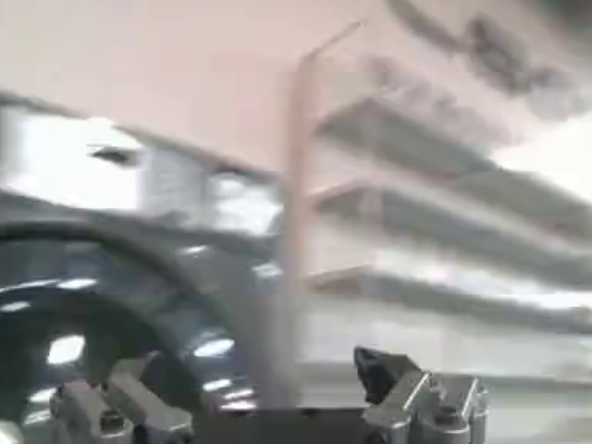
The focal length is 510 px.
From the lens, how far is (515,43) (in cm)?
390.6

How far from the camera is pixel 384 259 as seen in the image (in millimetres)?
2390

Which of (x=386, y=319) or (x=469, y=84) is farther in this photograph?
(x=469, y=84)

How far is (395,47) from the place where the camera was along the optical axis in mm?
2903

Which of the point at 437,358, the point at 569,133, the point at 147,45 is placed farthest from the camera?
the point at 569,133

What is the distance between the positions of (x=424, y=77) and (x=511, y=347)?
160.7 centimetres

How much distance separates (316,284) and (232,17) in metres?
1.162

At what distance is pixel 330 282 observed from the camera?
79.48 inches

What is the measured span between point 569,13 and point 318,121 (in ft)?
12.307

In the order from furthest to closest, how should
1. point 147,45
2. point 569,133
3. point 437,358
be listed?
1. point 569,133
2. point 437,358
3. point 147,45

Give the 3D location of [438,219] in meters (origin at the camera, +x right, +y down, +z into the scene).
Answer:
(0.622, -0.007, 2.338)

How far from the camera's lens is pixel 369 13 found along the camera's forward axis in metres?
2.803

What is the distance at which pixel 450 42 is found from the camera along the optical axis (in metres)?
3.296

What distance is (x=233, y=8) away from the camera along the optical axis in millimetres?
2165

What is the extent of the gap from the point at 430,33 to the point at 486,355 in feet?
6.183

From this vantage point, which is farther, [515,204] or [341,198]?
[515,204]

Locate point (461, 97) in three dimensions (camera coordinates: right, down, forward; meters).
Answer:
(0.987, -0.743, 3.229)

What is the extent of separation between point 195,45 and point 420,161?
1206mm

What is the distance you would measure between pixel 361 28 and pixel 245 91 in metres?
0.938

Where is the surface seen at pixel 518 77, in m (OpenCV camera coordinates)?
(1.547, -1.004, 3.794)

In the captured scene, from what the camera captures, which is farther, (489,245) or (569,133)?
(569,133)

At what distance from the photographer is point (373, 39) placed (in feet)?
9.130

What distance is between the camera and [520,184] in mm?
2912
